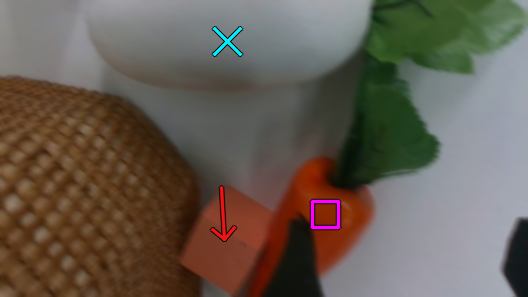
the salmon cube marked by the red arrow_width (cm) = 3.2
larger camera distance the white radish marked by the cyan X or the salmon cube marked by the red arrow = salmon cube
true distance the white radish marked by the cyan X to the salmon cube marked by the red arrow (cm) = 8.8
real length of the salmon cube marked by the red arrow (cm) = 4.5
